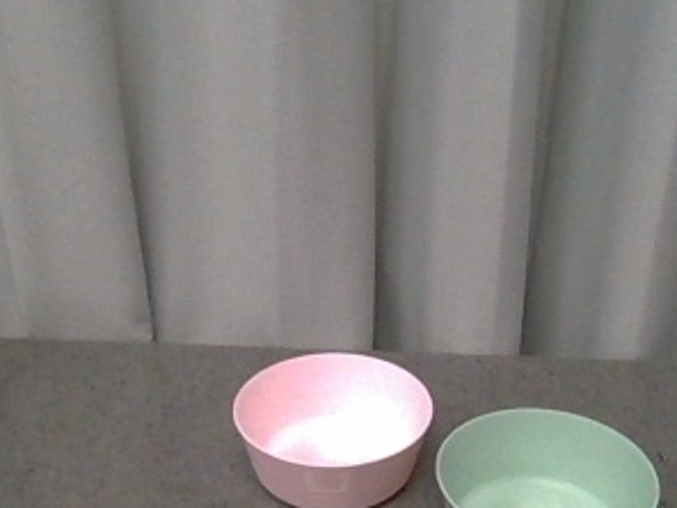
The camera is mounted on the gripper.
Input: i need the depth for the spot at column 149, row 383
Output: approx. 0.661 m
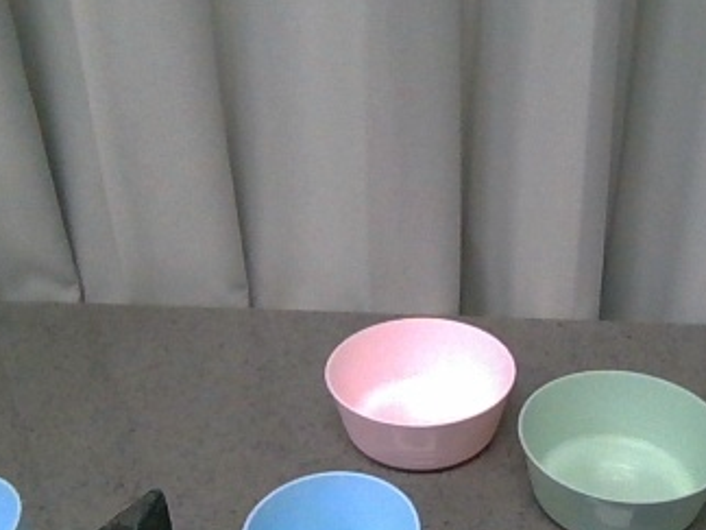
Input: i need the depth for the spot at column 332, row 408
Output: approx. 0.592 m
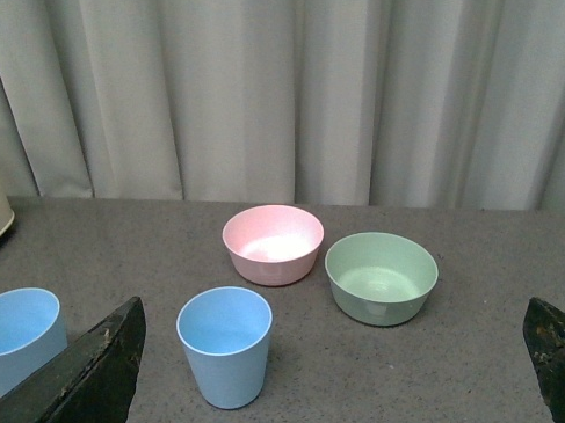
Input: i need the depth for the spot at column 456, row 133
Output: approx. 0.665 m
